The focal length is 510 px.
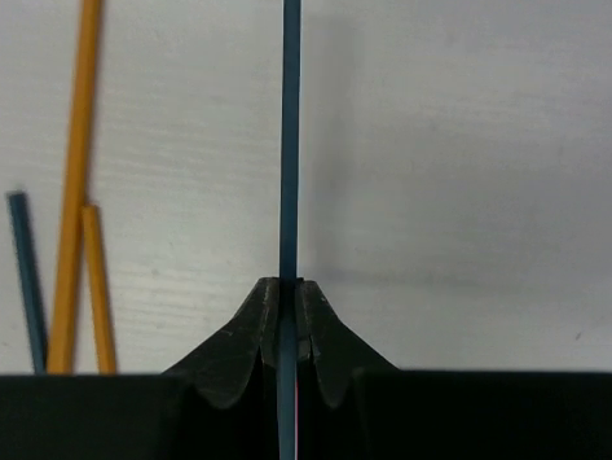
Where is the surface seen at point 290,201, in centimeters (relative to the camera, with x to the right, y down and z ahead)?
(-0.5, -0.8, 14.7)

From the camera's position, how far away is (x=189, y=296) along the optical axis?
0.584 ft

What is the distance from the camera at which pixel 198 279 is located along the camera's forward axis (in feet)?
0.578

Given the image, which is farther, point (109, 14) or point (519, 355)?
point (519, 355)

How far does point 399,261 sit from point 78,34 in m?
0.125

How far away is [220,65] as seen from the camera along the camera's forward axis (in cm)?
15.5

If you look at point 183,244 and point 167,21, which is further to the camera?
point 183,244

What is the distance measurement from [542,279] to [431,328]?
0.041 meters

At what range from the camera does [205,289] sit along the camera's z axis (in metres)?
0.177

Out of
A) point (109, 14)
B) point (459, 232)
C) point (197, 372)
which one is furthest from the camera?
point (459, 232)

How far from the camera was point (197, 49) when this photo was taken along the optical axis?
153 mm

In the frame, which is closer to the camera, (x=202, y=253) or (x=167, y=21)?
(x=167, y=21)

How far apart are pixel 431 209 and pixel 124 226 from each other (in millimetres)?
102

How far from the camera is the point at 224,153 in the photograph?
6.41 inches

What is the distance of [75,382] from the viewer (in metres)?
0.033

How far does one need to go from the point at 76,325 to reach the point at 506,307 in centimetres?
15.2

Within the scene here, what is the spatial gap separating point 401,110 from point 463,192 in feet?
0.110

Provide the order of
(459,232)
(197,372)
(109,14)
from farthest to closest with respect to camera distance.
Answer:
(459,232)
(109,14)
(197,372)

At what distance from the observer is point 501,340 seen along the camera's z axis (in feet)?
0.599

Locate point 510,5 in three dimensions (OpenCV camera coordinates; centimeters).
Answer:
(6.0, -6.6, 14.9)

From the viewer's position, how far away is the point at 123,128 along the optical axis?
0.160 metres

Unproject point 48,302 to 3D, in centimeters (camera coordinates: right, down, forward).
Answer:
(-9.2, 2.6, 17.9)

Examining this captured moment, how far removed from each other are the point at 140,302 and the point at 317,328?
9.7 cm
